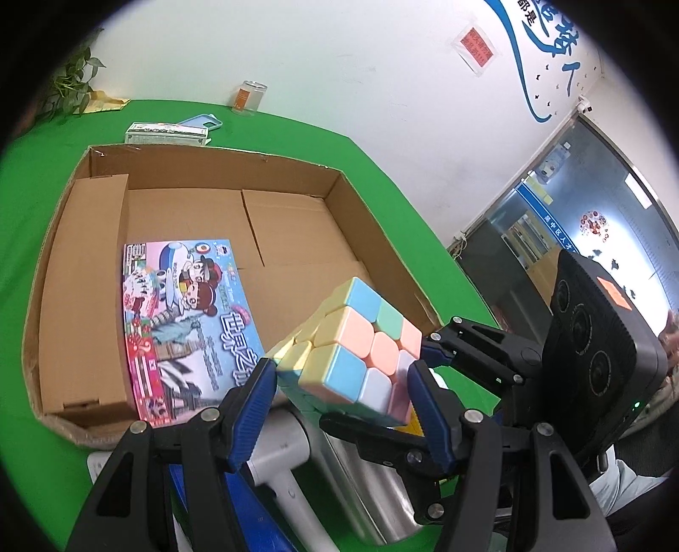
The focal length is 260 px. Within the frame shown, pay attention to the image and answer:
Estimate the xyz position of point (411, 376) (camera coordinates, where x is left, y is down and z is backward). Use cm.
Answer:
(-3.1, 3.6, -10.8)

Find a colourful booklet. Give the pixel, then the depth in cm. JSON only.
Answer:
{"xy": [183, 306], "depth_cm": 20.7}

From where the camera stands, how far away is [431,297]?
505mm

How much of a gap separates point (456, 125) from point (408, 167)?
38.3 cm

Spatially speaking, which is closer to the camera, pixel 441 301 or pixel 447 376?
pixel 447 376

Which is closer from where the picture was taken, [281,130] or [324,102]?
[281,130]

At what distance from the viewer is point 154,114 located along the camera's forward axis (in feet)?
1.427

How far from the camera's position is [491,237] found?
7.134 feet

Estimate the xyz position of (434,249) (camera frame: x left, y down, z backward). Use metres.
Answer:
(-0.256, -0.119, -0.672)

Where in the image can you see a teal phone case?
(200,123)

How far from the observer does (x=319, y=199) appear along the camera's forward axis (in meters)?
0.497

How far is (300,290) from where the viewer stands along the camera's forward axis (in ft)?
1.120

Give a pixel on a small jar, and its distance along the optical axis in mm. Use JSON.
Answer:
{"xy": [248, 99], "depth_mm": 600}

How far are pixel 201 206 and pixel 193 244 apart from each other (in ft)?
0.394

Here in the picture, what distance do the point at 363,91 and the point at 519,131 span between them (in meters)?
1.319

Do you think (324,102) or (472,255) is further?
(472,255)

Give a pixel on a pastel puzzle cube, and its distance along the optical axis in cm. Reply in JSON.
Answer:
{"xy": [354, 355], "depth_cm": 10.8}

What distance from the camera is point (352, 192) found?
17.65 inches

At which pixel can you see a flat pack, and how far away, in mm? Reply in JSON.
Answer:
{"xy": [166, 133], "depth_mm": 353}

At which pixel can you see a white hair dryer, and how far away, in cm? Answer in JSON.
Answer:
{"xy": [280, 450], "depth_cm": 17.1}

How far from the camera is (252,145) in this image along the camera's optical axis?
528mm

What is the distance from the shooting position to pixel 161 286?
0.666 ft

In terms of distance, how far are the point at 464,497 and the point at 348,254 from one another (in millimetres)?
414
